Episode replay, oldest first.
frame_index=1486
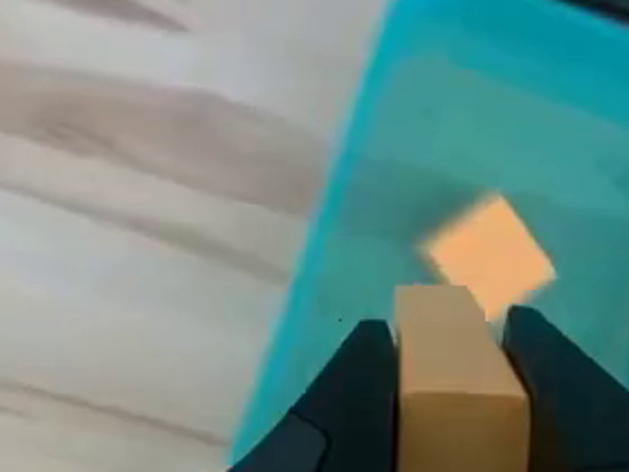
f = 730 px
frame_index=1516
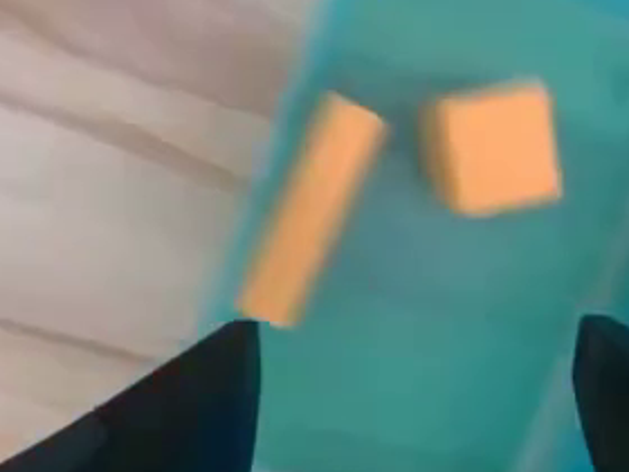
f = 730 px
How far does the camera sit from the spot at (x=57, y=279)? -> 21.9 cm, roughly.
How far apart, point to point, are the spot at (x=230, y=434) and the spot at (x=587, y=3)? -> Somewhere around 19.0 cm.
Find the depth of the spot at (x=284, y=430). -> It's about 23.4 cm away.
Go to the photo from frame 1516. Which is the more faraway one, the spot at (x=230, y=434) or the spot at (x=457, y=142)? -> The spot at (x=457, y=142), I'd say.
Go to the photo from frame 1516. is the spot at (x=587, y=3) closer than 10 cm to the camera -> no
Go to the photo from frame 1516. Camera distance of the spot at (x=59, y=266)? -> 21.9 cm, roughly.
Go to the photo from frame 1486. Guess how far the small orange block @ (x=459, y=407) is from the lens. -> 7.6 cm from the camera.
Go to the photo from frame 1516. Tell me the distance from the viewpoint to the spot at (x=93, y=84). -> Approximately 21.2 cm.
